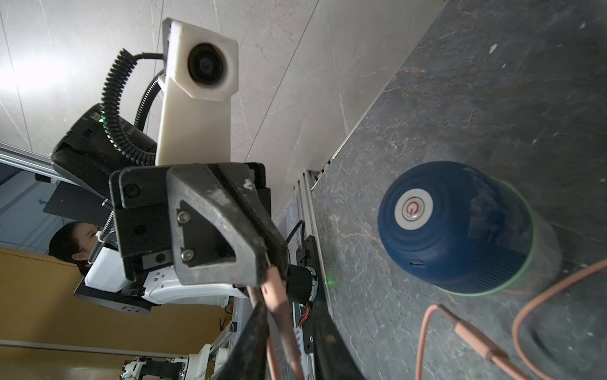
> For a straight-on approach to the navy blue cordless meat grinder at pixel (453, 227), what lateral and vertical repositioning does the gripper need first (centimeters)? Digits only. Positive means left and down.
(-9.8, -1.1)
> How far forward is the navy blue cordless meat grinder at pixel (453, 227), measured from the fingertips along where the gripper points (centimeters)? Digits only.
4.5
